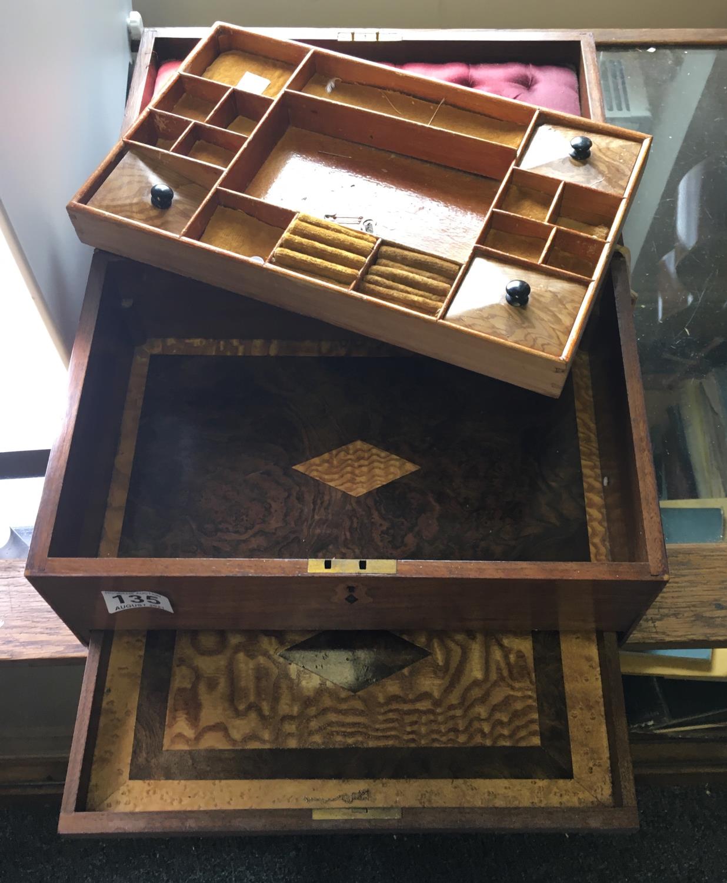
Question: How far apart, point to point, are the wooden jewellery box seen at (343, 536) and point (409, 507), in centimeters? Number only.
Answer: 3.9

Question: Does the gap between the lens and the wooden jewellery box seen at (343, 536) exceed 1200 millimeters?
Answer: No

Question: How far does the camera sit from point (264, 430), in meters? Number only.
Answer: 0.712

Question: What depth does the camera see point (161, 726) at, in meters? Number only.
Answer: 0.635

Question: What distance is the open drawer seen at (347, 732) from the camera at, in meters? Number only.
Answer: 0.634

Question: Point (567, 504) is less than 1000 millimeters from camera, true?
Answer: Yes

